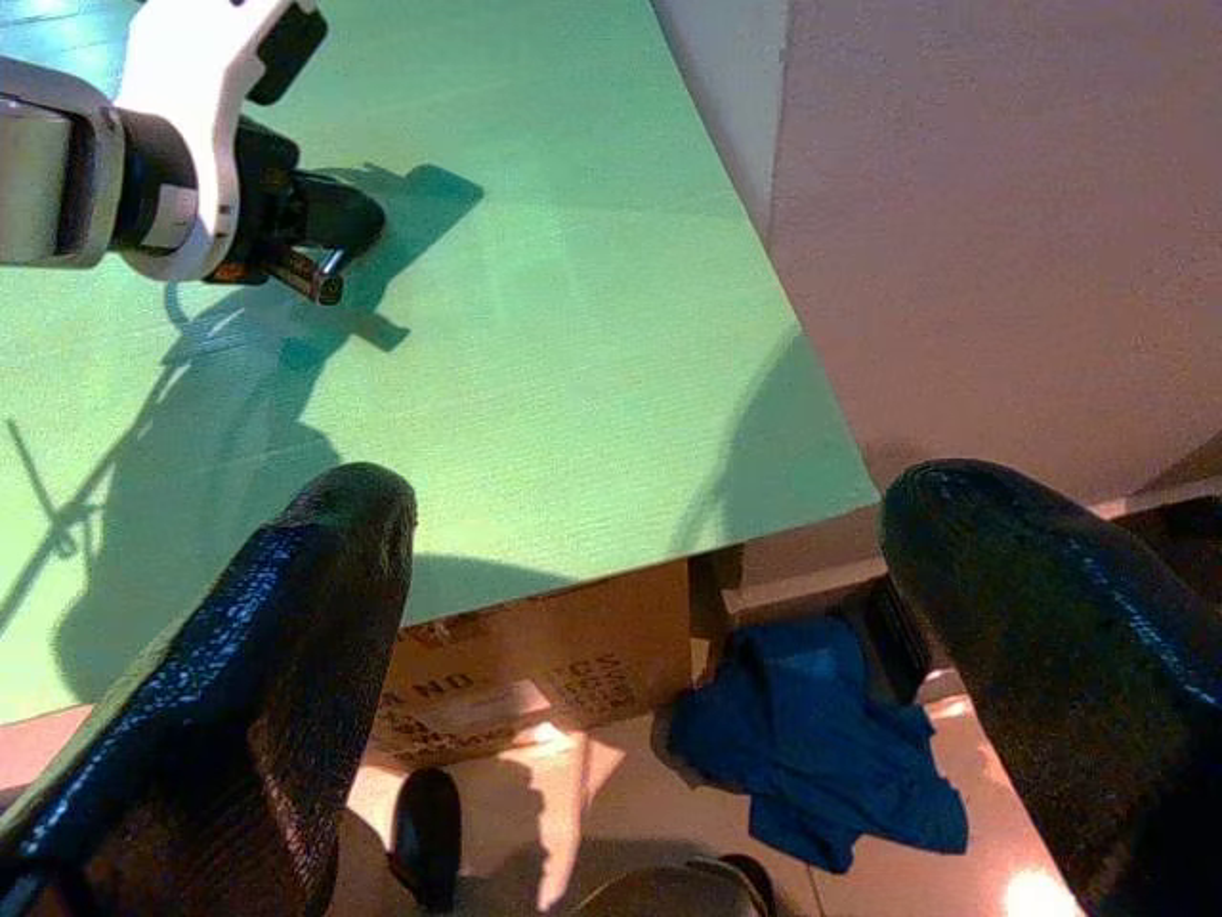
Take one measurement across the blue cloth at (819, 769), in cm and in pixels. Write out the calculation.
Physical size ≈ 17.4 cm
Edge pixels: (751, 834), (887, 705)
Apparent size = √((887 − 751)² + (834 − 705)²) = 187 px
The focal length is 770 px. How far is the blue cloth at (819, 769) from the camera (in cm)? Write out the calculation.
Depth = focal length × physical size / apparent size = 770 × 17.4 / 187 = 71.6 cm
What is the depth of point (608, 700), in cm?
66.4
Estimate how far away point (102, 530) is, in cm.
30.0
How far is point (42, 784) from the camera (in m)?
0.053
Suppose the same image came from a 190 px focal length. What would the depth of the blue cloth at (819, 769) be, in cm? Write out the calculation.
Depth = focal length × physical size / apparent size = 190 × 17.4 / 187 = 17.7 cm
